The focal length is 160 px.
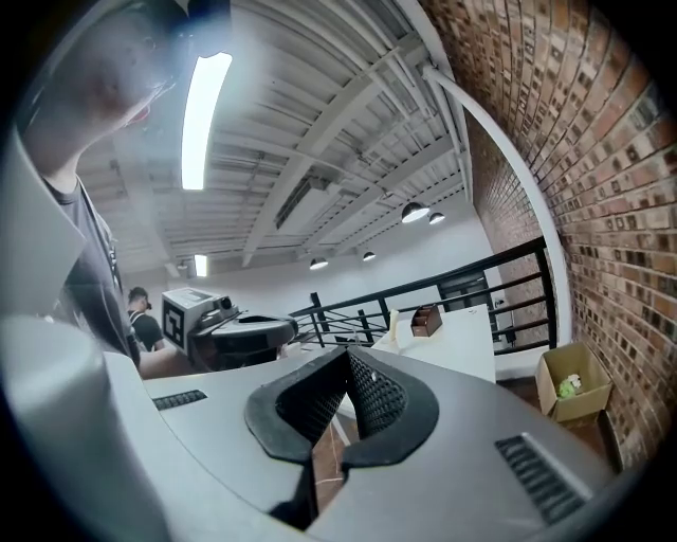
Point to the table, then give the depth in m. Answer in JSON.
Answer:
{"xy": [455, 344], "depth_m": 0.538}

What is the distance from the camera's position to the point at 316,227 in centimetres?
438.6

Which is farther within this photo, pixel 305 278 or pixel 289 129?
pixel 305 278

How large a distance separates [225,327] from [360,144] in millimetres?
2663

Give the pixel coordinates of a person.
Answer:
(138,315)

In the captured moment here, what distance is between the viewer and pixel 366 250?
7361mm

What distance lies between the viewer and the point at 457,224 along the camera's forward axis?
15.916 ft

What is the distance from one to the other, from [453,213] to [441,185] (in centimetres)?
161.8

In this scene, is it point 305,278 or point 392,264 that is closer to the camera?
point 305,278

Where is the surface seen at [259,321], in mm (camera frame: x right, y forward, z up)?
(-123, 204, -73)

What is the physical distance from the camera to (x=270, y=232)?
3734mm

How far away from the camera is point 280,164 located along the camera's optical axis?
191.4 cm

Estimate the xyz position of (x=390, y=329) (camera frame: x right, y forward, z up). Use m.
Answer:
(0.193, 0.657, -0.261)

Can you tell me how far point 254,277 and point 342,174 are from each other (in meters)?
3.971

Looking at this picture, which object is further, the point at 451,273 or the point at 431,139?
the point at 431,139

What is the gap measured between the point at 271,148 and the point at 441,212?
5658mm

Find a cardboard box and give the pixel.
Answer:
[571, 386]

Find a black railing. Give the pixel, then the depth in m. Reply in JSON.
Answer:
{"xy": [444, 277], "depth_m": 1.154}

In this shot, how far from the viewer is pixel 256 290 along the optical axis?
4.452 m

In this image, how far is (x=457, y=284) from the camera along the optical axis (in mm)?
5524

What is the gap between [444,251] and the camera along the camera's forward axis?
5305mm
